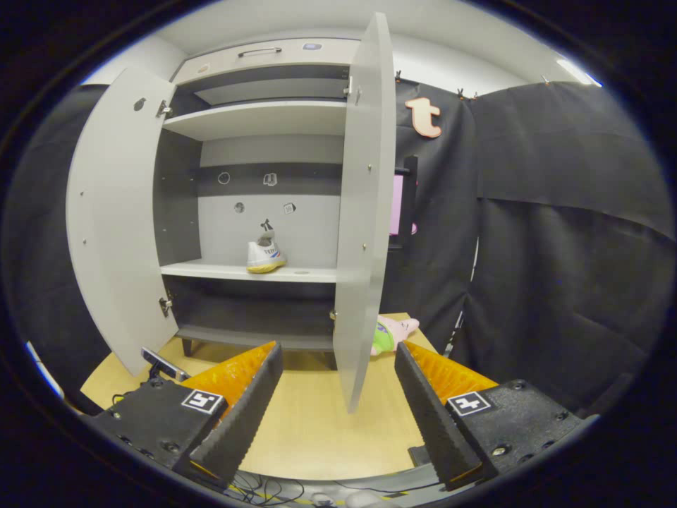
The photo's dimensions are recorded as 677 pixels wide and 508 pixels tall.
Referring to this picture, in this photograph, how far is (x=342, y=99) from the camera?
603 millimetres

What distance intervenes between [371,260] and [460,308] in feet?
4.026

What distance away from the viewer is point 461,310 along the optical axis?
1.175 metres

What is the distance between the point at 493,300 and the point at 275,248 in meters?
1.068

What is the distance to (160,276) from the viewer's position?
0.458m

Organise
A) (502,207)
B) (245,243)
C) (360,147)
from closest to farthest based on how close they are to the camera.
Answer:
1. (360,147)
2. (245,243)
3. (502,207)

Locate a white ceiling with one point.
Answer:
(309,21)

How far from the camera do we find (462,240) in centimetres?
106.2

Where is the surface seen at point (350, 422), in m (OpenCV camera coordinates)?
(0.029, 0.445, 0.381)

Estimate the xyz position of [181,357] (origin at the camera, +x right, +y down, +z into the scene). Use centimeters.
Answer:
(-49.9, 36.7, 51.0)

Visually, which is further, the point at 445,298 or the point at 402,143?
the point at 445,298

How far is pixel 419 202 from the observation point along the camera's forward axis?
1016mm

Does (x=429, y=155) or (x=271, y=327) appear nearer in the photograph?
(x=271, y=327)

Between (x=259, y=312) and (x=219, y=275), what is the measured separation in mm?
232

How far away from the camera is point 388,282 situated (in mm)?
1120

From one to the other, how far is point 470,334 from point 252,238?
1.274 m

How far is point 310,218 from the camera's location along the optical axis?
746mm

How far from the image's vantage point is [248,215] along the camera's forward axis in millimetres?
719
